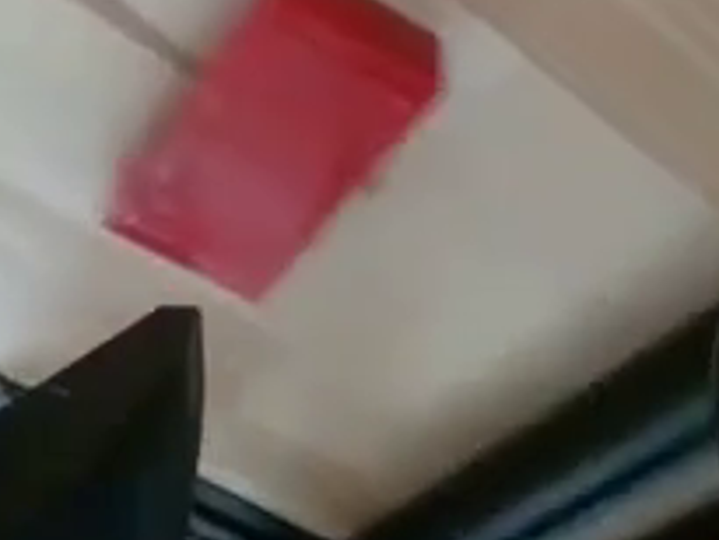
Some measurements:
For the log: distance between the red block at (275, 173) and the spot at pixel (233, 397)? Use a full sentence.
A string stretched from the red block at (275, 173) to the spot at pixel (233, 397) would measure 3 in.
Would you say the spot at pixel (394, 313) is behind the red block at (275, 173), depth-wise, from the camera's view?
Yep.
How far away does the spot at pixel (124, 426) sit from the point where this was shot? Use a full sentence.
The estimated depth of the spot at pixel (124, 426) from the camera is 3 in.
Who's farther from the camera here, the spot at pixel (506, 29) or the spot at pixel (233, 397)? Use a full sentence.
Between the spot at pixel (233, 397) and the spot at pixel (506, 29), the one that lies farther from the camera is the spot at pixel (233, 397).
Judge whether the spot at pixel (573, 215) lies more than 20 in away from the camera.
Nope.
